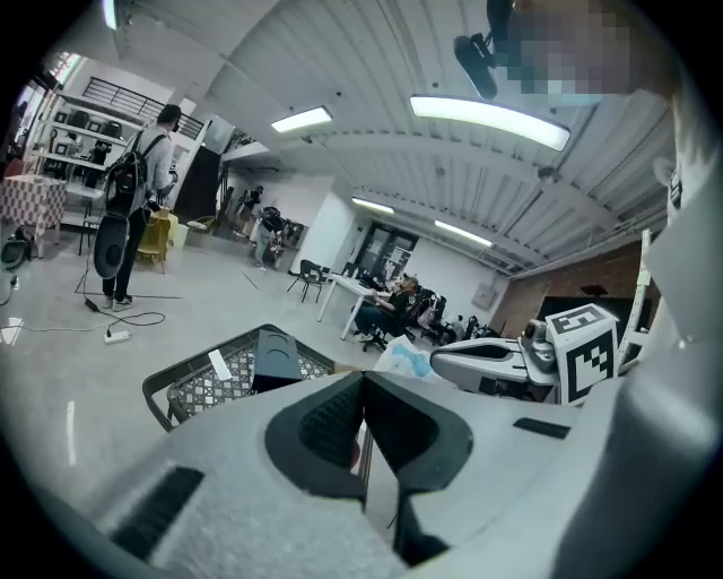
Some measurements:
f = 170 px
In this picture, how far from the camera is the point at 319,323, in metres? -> approximately 2.439 metres
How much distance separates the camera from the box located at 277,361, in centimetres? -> approximately 50.6 centimetres
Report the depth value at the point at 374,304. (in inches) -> approximately 95.9 inches
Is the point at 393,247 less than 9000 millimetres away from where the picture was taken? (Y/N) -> Y
